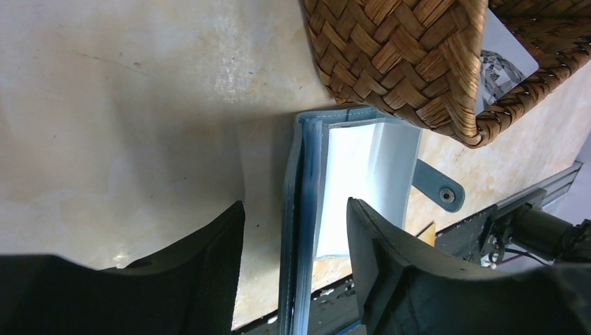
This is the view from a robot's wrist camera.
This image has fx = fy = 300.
depth from camera for point column 330, row 33
Measure in cm. Reply in plain English.
Point column 330, row 33 lies at roughly 12.5 cm from the camera.
Let me know the depth of point column 571, row 283. Measure in cm. Reply in plain English.
The distance between the lens and point column 571, row 283 is 3.5 cm.
distance from camera to point column 37, row 49, in cm? Reply in plain English.
Looking through the camera, point column 37, row 49 is about 8.9 cm away.
From the camera's point of view, is point column 121, row 79 or point column 272, row 299 farther away? Reply in plain English.
Comparing point column 121, row 79 and point column 272, row 299, the more distant object is point column 272, row 299.
Which is farther from the spot the photo was taken from, point column 537, row 77 or point column 576, row 28? Reply in plain English.
In terms of distance to the camera, between point column 537, row 77 and point column 576, row 28 the larger belongs to point column 576, row 28.
